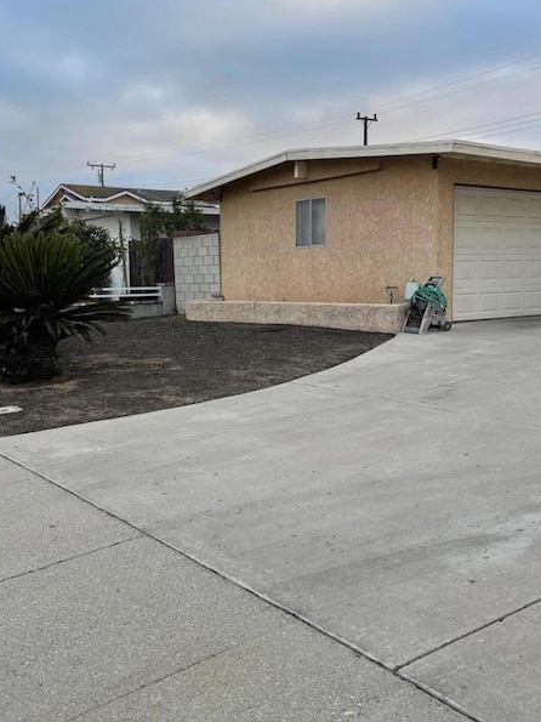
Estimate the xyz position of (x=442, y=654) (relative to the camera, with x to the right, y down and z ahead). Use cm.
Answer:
(68, 116, 290)

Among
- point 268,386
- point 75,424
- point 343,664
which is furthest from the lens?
point 268,386

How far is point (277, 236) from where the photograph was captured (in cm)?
1649

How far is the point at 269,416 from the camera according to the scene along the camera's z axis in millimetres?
7219

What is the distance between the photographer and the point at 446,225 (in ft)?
44.0

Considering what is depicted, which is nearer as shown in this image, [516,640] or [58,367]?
[516,640]

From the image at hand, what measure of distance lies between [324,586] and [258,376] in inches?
238

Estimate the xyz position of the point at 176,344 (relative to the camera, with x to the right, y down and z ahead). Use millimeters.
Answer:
(-1707, -311, 13121)

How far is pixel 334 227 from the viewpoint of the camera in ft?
49.4

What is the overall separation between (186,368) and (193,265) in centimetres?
964

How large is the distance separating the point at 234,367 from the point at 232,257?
8.07m

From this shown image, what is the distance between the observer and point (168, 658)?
2.95m

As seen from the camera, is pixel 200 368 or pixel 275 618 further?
pixel 200 368

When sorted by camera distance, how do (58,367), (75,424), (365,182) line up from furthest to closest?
1. (365,182)
2. (58,367)
3. (75,424)

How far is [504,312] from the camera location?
14.8 m

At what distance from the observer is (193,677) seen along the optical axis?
2813mm

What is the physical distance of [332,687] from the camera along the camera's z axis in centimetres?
272

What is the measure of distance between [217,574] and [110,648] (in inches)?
30.4

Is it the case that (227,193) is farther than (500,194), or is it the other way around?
(227,193)

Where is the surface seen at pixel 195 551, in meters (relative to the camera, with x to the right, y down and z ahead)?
(-0.41, 1.05, 3.97)

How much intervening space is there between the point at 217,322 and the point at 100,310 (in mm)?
7396

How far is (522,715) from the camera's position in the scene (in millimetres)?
2532

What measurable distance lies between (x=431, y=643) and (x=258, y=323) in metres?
13.0
